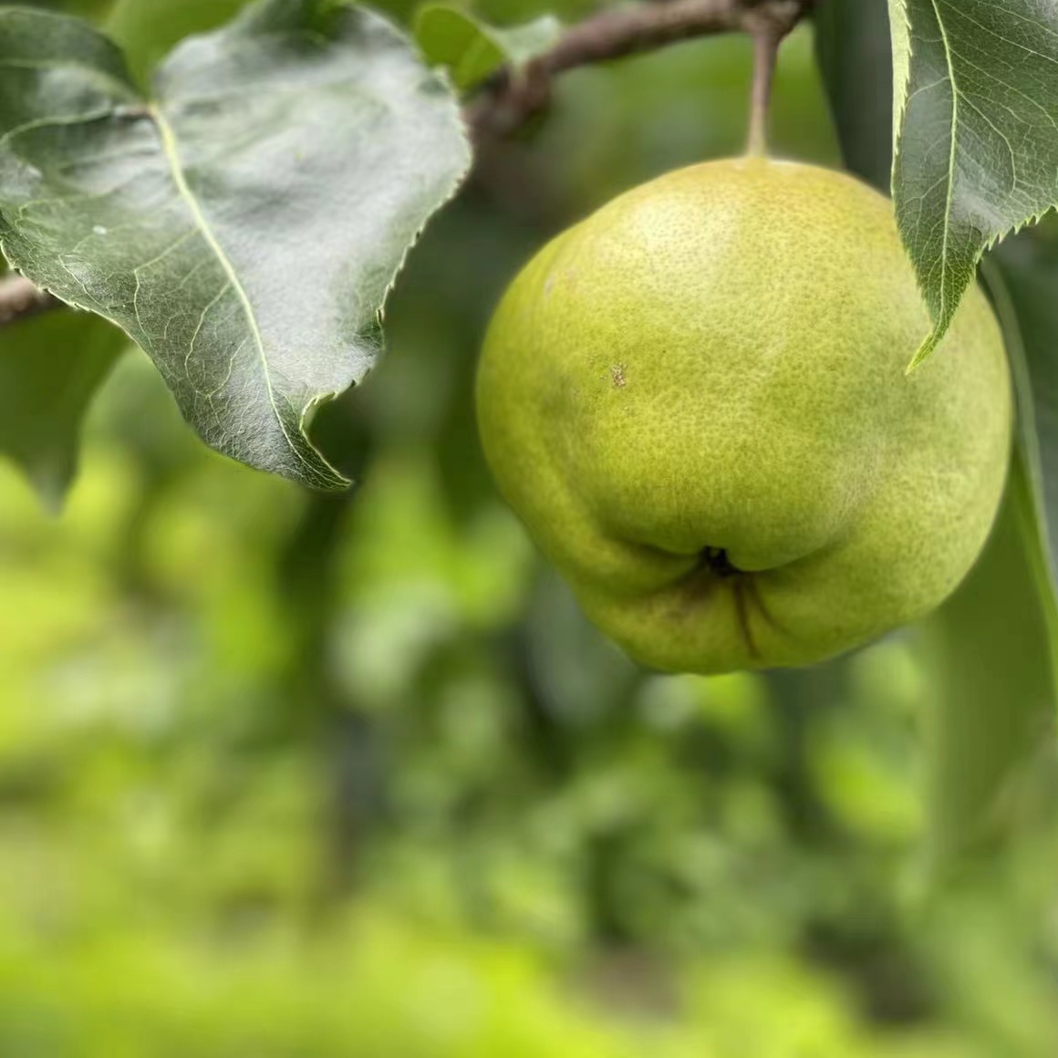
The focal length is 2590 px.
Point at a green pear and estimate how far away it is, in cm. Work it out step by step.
Position in the image: (742, 419)
Opposite edges: (523, 274), (967, 568)
Apparent span = √((967 − 523)² + (568 − 274)²) = 533 px
True span ≈ 6.6 cm
Distance = focal length × true span / apparent span = 2590 × 6.6 / 533 = 32.1 cm
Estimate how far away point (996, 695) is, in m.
0.44
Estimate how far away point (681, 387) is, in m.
0.31
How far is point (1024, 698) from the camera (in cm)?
44.2
